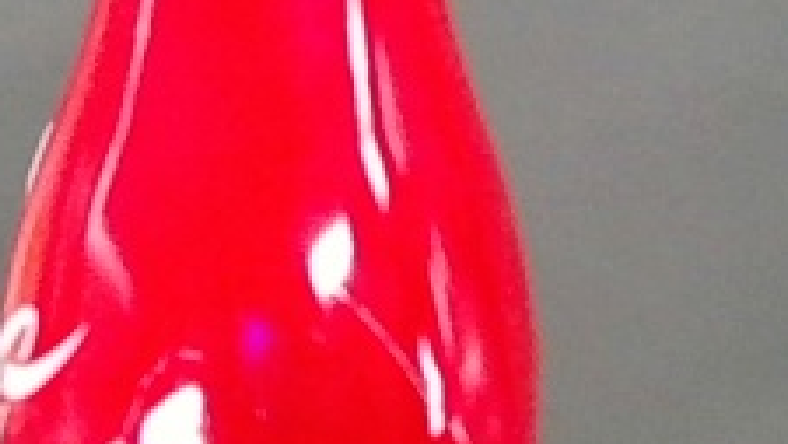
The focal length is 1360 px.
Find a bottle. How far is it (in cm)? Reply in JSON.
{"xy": [267, 337], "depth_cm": 10.2}
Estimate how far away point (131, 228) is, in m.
0.105
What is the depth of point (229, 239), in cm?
10.3
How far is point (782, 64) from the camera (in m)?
0.423
